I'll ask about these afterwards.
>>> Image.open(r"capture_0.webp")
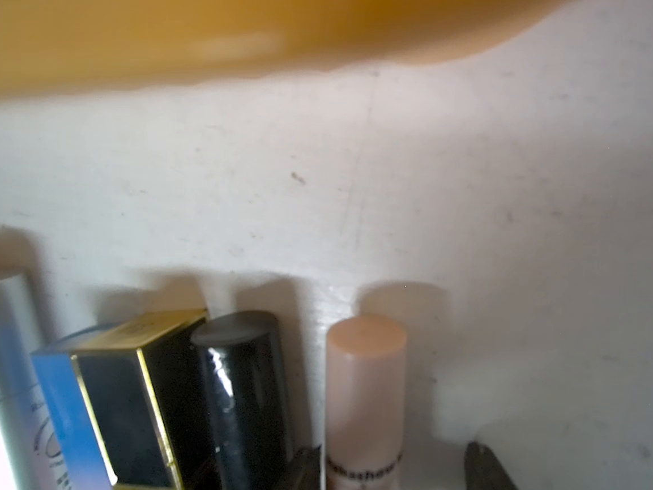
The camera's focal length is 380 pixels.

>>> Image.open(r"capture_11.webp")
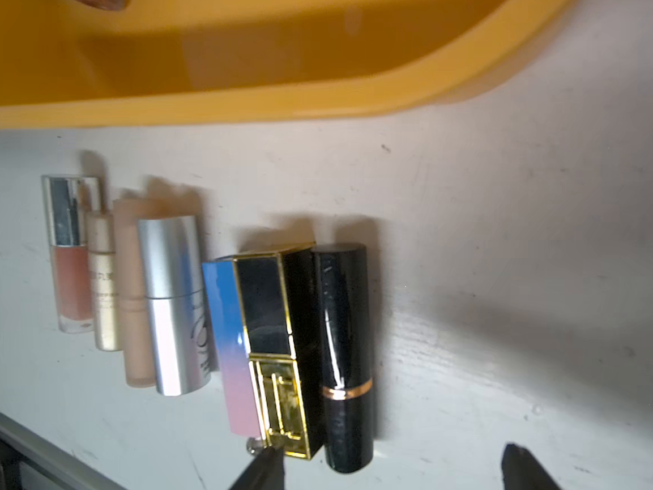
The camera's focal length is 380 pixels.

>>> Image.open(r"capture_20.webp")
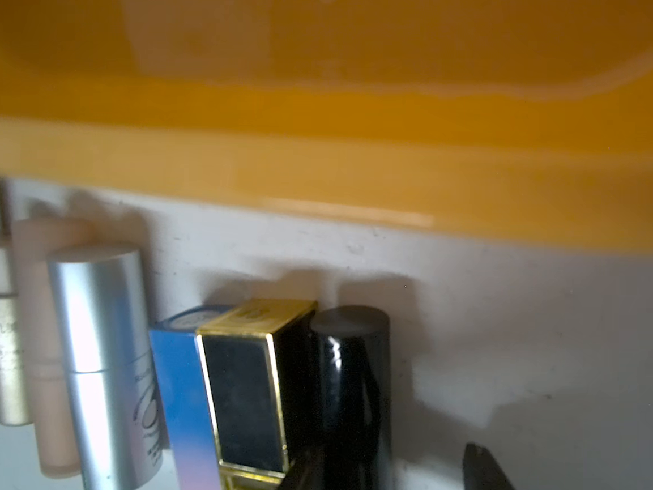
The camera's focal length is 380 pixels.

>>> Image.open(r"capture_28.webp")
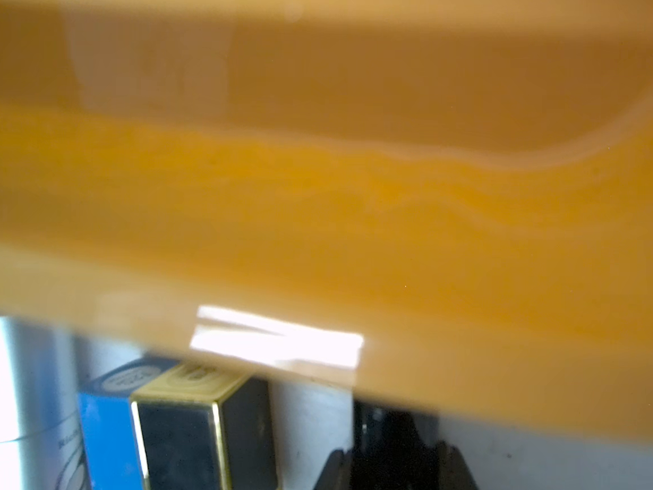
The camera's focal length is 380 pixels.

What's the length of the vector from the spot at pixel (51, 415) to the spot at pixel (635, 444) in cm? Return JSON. {"answer_cm": 14.9}
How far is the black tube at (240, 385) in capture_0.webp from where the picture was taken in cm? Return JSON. {"answer_cm": 9.1}
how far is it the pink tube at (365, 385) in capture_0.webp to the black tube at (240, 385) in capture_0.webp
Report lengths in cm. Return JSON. {"answer_cm": 3.0}
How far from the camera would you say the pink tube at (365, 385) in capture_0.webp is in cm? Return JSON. {"answer_cm": 7.8}
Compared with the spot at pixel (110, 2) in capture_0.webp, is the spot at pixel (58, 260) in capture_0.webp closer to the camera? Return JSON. {"answer": false}
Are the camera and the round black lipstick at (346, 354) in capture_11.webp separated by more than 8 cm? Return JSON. {"answer": true}
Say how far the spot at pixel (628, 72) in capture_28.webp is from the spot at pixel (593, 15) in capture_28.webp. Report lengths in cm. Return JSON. {"answer_cm": 1.2}
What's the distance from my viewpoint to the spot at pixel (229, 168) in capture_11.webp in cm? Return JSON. {"answer_cm": 17.2}
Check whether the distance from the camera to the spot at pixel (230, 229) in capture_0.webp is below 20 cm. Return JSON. {"answer": true}
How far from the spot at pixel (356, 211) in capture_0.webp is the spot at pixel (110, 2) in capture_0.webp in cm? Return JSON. {"answer_cm": 7.2}
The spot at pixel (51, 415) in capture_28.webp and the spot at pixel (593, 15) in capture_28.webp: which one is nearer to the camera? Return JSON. {"answer": "spot at pixel (593, 15) in capture_28.webp"}
